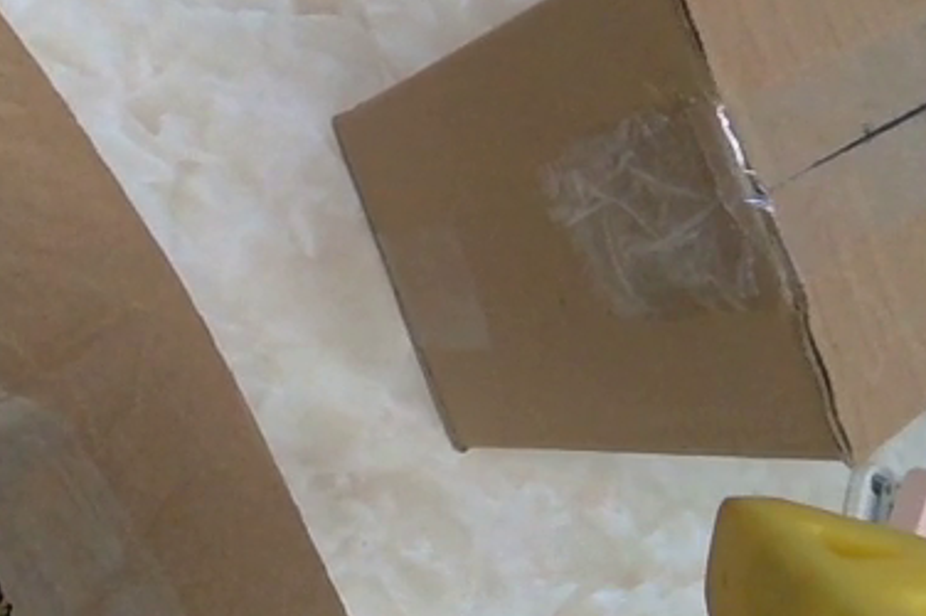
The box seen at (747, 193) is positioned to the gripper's right.
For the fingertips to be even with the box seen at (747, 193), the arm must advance 131 millimetres.
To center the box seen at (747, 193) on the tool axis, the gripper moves 89 millimetres to the right and 28 millimetres down.
